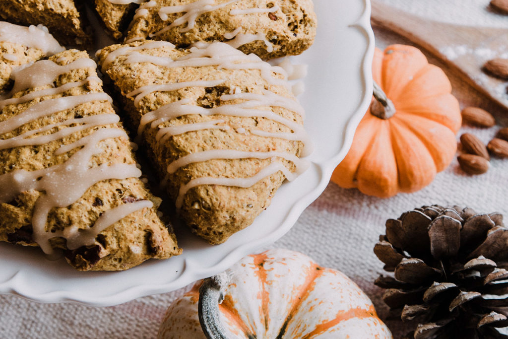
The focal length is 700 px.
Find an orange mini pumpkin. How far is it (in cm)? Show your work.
Location: (402, 127)
Opposite edges: (377, 195), (426, 58)
Size in the image = sqrt((426 - 377)**2 + (195 - 58)**2) = 145 px
Real size ~ 8.0 cm
Depth = focal length * real size / size in the image = 700 * 8.0 / 145 = 38.6 cm
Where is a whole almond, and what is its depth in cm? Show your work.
Location: (477, 117)
Opposite edges: (461, 112), (495, 122)
Size in the image = sqrt((495 - 461)**2 + (122 - 112)**2) = 35 px
Real size ~ 2.0 cm
Depth = focal length * real size / size in the image = 700 * 2.0 / 35 = 40.0 cm
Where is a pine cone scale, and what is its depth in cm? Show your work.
Location: (414, 271)
Opposite edges: (395, 270), (440, 272)
Size in the image = sqrt((440 - 395)**2 + (272 - 270)**2) = 45 px
Real size ~ 2.2 cm
Depth = focal length * real size / size in the image = 700 * 2.2 / 45 = 34.2 cm
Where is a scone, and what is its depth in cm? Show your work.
Location: (211, 127)
Opposite edges: (138, 42), (270, 200)
Size in the image = sqrt((270 - 138)**2 + (200 - 42)**2) = 206 px
Real size ~ 8.5 cm
Depth = focal length * real size / size in the image = 700 * 8.5 / 206 = 28.9 cm
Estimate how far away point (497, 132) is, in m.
0.409
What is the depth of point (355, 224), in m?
0.389
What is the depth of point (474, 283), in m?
0.330
